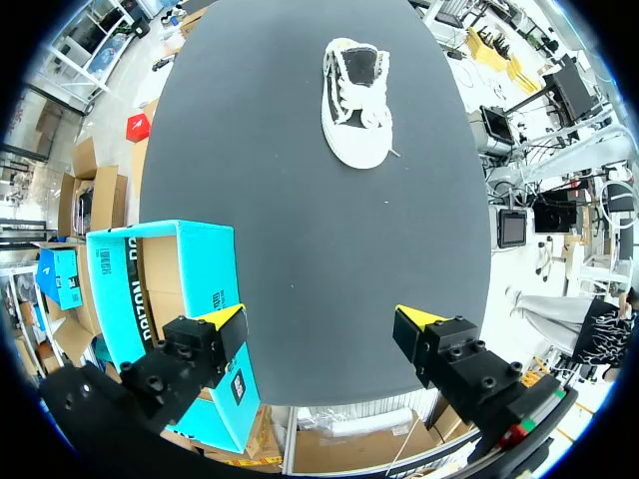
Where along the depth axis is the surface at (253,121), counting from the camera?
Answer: 0.310 metres.
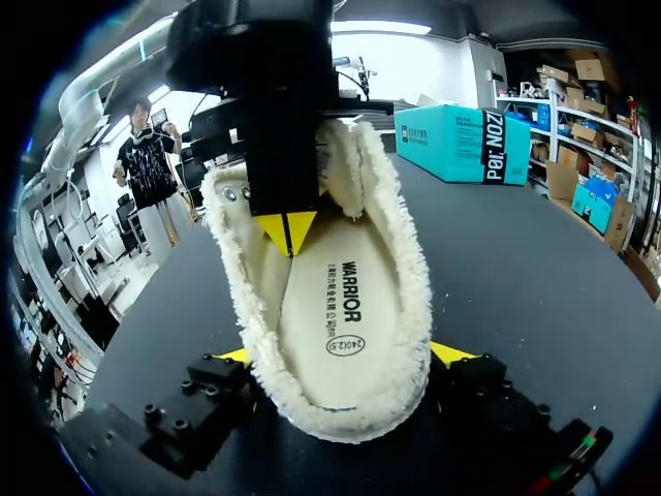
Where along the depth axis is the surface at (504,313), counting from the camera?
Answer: 0.115 metres.
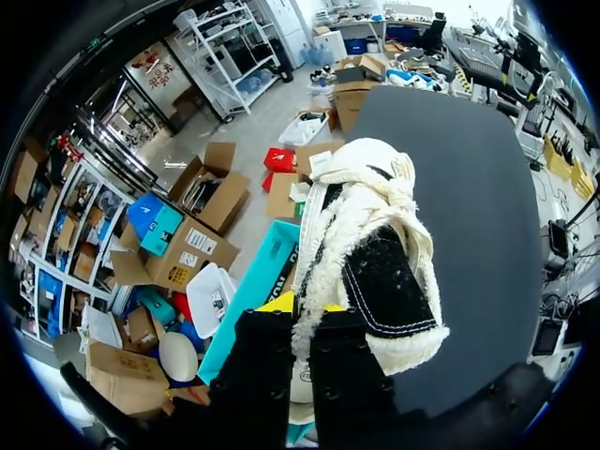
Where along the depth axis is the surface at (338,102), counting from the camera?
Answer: 1.311 metres.
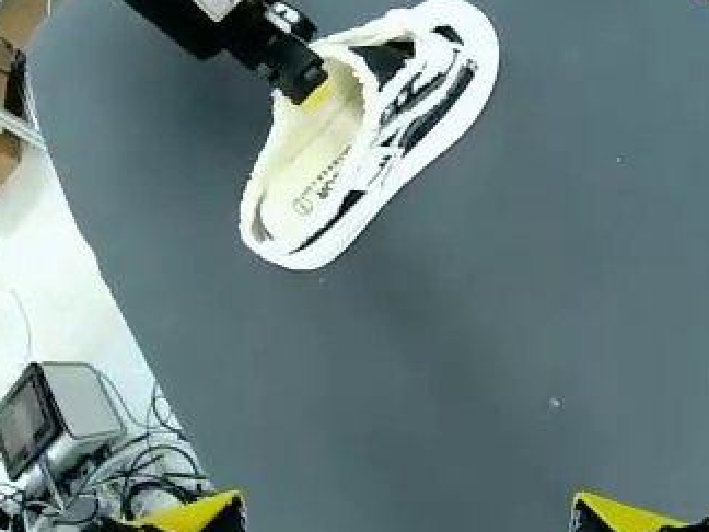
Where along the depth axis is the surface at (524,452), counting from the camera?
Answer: 0.293 metres.
